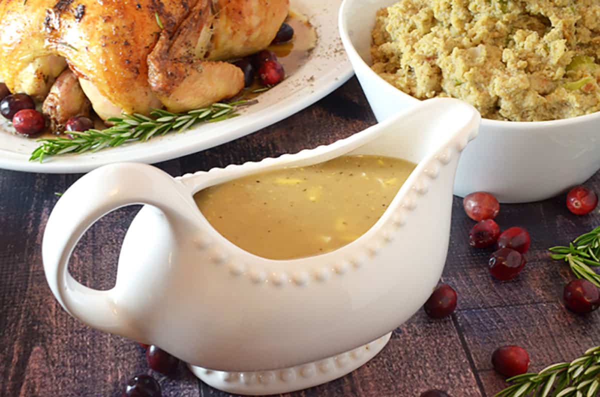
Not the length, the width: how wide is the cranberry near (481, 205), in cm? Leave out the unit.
1.5

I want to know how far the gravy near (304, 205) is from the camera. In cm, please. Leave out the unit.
46.3

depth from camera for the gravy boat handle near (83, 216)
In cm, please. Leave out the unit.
41.3

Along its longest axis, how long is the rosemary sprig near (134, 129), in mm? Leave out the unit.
124

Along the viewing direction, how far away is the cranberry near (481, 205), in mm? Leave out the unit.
563

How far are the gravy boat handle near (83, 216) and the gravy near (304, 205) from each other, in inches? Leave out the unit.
3.9

